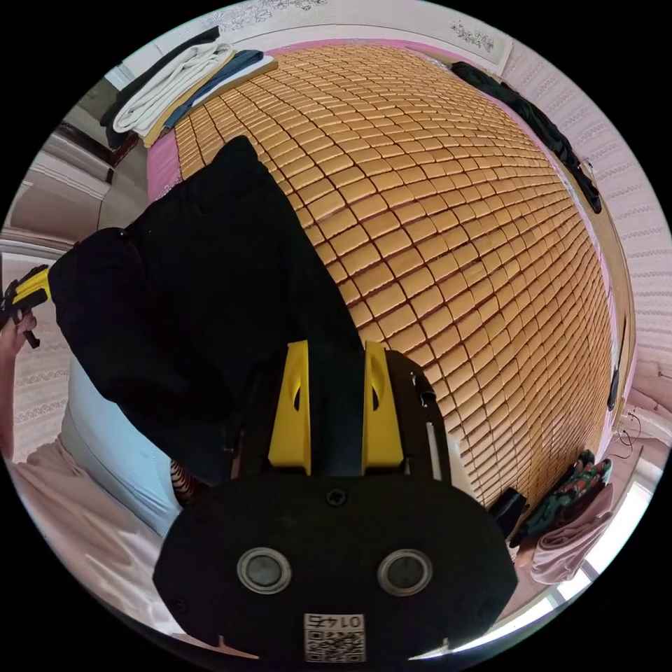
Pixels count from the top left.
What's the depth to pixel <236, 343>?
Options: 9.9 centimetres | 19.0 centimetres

19.0 centimetres

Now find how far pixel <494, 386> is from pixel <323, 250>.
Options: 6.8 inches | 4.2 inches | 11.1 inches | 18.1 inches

11.1 inches

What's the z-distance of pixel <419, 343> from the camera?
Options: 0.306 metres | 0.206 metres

0.206 metres

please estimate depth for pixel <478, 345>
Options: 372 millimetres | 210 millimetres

210 millimetres

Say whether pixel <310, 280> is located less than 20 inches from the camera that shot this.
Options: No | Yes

Yes

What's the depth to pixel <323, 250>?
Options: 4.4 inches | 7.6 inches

7.6 inches

